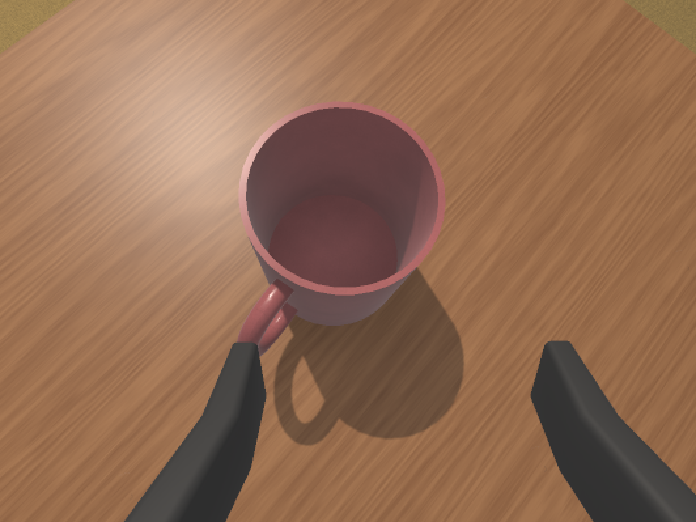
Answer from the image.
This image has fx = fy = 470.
The z-distance from the camera to the mug near column 336, row 215 is 30.1 cm.
From the viewpoint of this photo, the spot at column 398, row 487 is 26.6 cm away.
In the depth comparison of the spot at column 415, row 1 and the spot at column 656, row 368, the closer one is the spot at column 656, row 368.
Seen from the camera, the spot at column 64, row 35 lies at a depth of 32.4 cm.
Of the two, the spot at column 593, row 196 and the spot at column 181, row 342, the farther is the spot at column 593, row 196.
In this image, the depth of the spot at column 512, row 100 is roughly 33.7 cm.
From the mug near column 336, row 215 to the spot at column 398, row 487 it is 16.6 cm.
Straight-line distance, the spot at column 415, row 1 to the spot at column 181, row 342: 29.3 cm.
